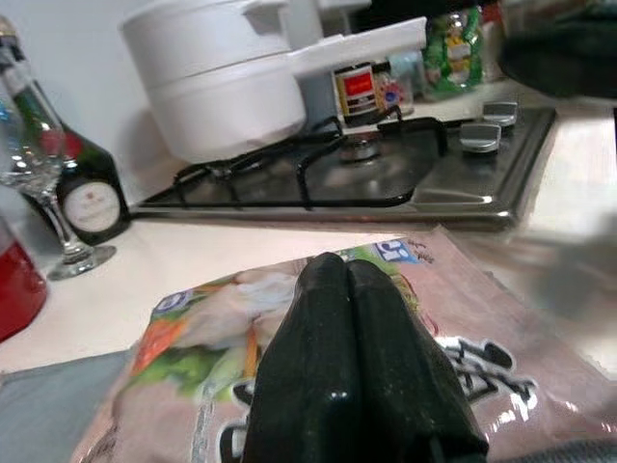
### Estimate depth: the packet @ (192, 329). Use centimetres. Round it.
18 cm

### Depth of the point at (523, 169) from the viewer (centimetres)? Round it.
30 cm

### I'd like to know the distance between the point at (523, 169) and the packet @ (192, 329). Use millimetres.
271 mm

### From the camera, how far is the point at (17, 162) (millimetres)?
365 mm

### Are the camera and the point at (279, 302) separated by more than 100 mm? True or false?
True

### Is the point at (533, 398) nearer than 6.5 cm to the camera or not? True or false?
False

